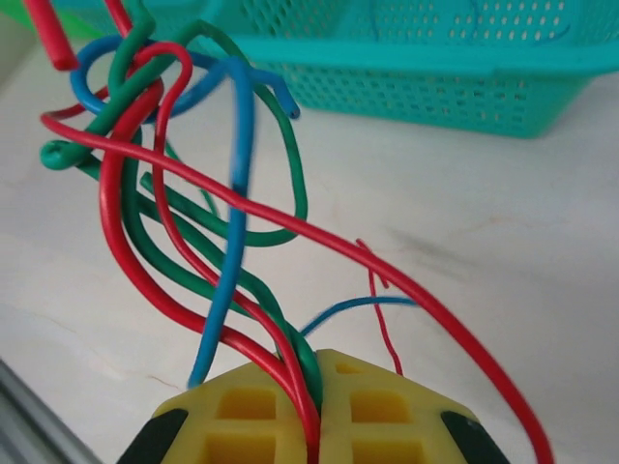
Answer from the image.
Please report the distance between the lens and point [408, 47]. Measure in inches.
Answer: 7.4 in
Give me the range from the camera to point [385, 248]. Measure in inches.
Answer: 10.3 in
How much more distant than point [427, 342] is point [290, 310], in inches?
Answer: 1.5 in
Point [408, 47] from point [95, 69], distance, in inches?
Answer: 18.4 in
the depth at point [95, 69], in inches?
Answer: 19.5 in
